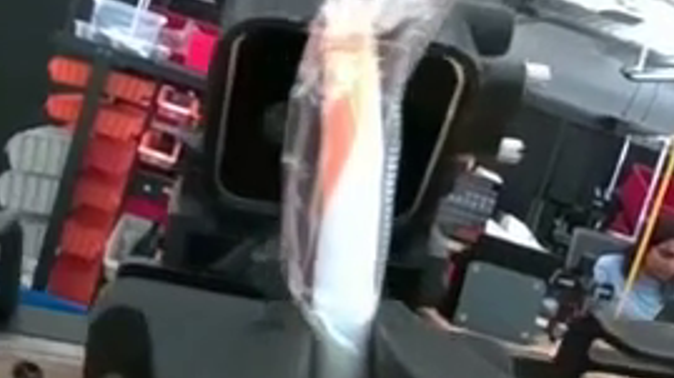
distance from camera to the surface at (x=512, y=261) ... 226 centimetres
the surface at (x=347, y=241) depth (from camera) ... 9 centimetres
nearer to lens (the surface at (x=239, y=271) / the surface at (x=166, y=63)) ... the surface at (x=239, y=271)
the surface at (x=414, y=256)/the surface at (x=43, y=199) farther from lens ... the surface at (x=43, y=199)
